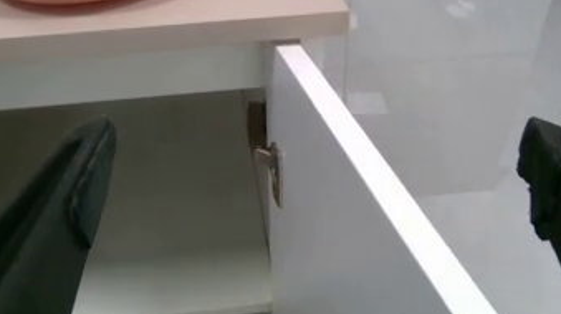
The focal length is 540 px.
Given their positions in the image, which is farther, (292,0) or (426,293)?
(292,0)

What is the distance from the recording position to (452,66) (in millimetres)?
1124

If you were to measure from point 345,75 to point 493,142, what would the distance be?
0.442m

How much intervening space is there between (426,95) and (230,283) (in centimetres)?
71.5

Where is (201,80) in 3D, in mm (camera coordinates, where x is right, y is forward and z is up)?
(-55, 376, 53)

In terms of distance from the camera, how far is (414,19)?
1.037m

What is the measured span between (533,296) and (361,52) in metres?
0.570

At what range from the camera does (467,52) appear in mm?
1104

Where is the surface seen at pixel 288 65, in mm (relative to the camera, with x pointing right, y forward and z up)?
(5, 343, 58)

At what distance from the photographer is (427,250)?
0.238 metres

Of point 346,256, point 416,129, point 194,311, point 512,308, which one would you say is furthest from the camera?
point 416,129

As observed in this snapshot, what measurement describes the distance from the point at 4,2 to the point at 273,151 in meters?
0.218

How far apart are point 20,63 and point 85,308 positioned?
13.43 inches

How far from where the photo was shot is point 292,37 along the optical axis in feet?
1.152

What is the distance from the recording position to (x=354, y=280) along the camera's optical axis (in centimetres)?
31.3

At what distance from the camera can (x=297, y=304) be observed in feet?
1.554

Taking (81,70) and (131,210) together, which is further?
(131,210)

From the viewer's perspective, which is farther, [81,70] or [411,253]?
[81,70]

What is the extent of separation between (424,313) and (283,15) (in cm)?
20.2

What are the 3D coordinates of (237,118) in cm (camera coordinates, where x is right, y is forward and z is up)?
(-6.6, 82.3, 5.9)

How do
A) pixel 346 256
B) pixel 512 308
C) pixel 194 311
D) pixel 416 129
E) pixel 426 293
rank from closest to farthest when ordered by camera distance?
pixel 426 293, pixel 346 256, pixel 194 311, pixel 512 308, pixel 416 129

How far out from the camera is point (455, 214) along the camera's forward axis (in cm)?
115.2

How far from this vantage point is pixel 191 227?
0.675 m
